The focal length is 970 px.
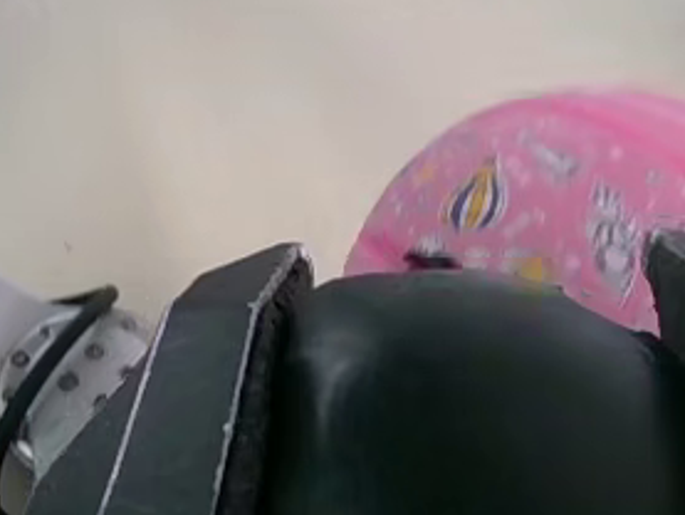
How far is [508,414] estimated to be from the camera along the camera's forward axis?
0.071 m

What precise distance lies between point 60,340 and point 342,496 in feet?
0.764

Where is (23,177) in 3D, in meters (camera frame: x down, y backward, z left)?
(-0.044, -0.529, 0.174)

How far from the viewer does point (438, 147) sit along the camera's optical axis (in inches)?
12.20

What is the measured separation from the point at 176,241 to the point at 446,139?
0.715 feet

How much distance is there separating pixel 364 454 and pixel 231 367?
1.2cm

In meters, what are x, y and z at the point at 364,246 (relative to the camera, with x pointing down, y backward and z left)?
(-0.004, -0.316, -0.008)

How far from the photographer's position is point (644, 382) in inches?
3.01

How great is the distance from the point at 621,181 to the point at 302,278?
0.624 feet

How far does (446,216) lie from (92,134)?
34.6 cm

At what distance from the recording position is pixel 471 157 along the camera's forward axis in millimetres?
292

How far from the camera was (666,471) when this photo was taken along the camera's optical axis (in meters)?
0.069

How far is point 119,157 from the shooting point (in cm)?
55.3

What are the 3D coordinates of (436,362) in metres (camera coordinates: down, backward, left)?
(0.008, -0.075, -0.007)

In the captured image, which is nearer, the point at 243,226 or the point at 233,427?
the point at 233,427

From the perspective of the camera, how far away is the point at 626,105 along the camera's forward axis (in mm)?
293

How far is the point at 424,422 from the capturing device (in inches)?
2.78

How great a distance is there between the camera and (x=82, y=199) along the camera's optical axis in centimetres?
51.6
